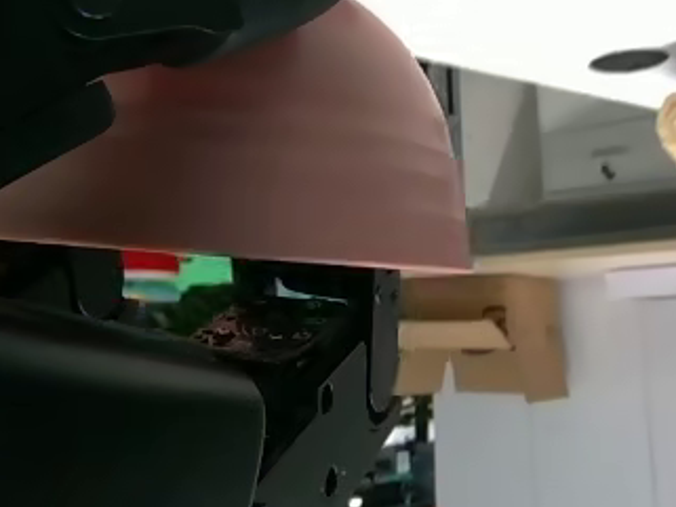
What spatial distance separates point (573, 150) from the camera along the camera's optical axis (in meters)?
1.872

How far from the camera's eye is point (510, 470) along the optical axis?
231.1cm

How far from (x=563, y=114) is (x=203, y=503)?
6.219ft

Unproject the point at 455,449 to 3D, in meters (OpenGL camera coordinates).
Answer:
(0.327, -0.544, -2.426)

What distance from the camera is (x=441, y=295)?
2.130 m

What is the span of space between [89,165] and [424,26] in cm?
46.7

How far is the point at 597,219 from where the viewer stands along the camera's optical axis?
185.0 cm

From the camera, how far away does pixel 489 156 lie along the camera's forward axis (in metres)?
2.002

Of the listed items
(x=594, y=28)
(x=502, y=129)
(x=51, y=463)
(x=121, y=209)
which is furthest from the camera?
(x=502, y=129)

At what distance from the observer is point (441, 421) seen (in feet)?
8.050

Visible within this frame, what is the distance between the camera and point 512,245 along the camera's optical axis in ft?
6.481

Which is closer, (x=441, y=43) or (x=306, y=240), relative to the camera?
(x=306, y=240)

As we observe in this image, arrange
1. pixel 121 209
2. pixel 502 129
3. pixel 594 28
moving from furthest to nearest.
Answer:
1. pixel 502 129
2. pixel 594 28
3. pixel 121 209

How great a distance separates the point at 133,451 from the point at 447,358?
89.69 inches

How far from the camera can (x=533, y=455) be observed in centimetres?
225.6

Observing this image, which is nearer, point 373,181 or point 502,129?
point 373,181

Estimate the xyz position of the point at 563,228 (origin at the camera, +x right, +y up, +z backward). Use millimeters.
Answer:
(501, 60, -1896)

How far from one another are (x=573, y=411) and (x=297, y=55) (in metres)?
2.164

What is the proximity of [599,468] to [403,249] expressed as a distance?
2.155 metres

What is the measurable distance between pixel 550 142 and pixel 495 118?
0.148m

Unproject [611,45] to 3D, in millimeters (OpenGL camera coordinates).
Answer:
(194, 148, -590)

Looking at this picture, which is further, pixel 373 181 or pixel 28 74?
pixel 373 181

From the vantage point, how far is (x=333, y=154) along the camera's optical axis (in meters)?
0.133
